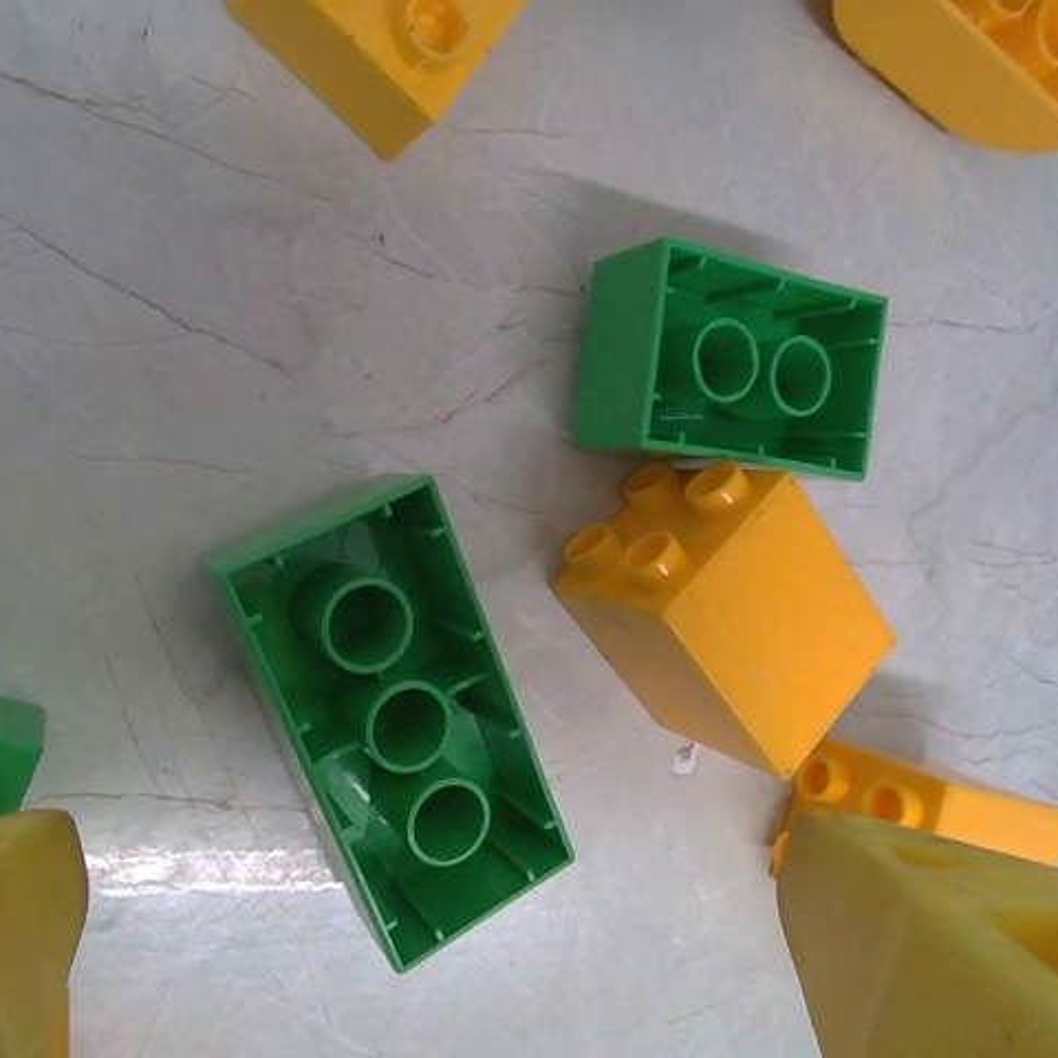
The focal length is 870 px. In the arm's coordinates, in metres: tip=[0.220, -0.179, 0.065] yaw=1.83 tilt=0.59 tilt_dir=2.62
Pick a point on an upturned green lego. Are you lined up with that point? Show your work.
Upturned green lego: pixel (391, 715)
Going straight down, the gripper lands at: (337, 775)
Offset right in the picture: about 0.009 m
Offset up in the picture: about 0.007 m
Picture right, in the arm's axes = (cos(yaw), sin(yaw)) = (cos(1.83), sin(1.83)) = (-0.256, 0.967)
Picture up, in the arm's axes = (-sin(yaw), cos(yaw)) = (-0.967, -0.256)
Move = offset right * picture right + offset up * picture up = 0.009 * (-0.256, 0.967) + 0.007 * (-0.967, -0.256) = (-0.009, 0.007) m
New position = tip + move = (0.220, -0.179) + (-0.009, 0.007) = (0.211, -0.172) m
Distance to move = sqrt((-0.009)^2 + 0.007^2) = 0.011 m
Lined up (within 0.02 m)? 0.011 < 0.02, so yes
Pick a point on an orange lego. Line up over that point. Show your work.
Orange lego: pixel (724, 611)
Going straight down, the gripper lands at: (337, 775)
Offset right in the picture: about 0.054 m
Offset up in the picture: about 0.022 m
Picture right, in the arm's axes = (cos(yaw), sin(yaw)) = (cos(1.83), sin(1.83)) = (-0.256, 0.967)
Picture up, in the arm's axes = (-sin(yaw), cos(yaw)) = (-0.967, -0.256)
Move = offset right * picture right + offset up * picture up = 0.054 * (-0.256, 0.967) + 0.022 * (-0.967, -0.256) = (-0.035, 0.047) m
New position = tip + move = (0.220, -0.179) + (-0.035, 0.047) = (0.185, -0.132) m
Distance to move = sqrt((-0.035)^2 + 0.047^2) = 0.059 m
Lined up to begin with (within 0.02 m)? 0.059 >= 0.02, so no
